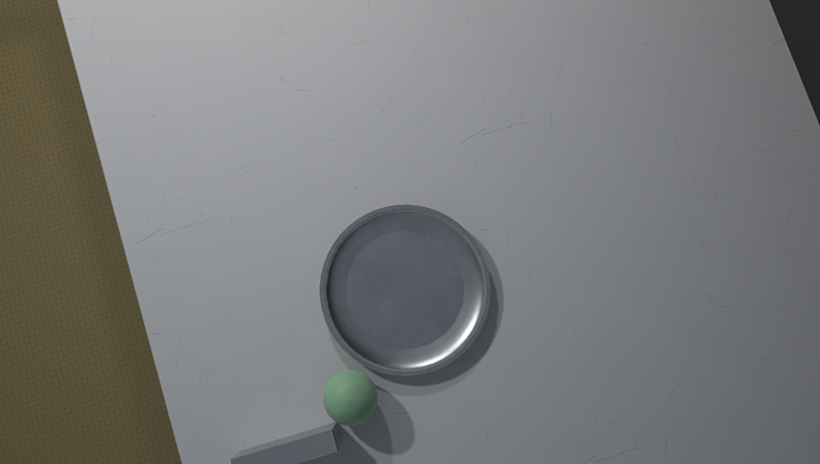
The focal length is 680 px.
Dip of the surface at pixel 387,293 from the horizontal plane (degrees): 0
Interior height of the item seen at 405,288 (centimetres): 1.3
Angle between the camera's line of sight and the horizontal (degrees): 83
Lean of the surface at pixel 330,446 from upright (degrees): 89
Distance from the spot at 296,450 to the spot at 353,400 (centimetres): 7.8
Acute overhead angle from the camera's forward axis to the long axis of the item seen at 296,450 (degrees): 70
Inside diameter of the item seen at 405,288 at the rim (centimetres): 17.6
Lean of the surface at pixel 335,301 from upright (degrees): 70
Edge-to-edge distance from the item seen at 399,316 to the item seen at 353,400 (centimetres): 0.9
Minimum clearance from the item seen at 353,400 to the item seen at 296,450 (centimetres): 0.5
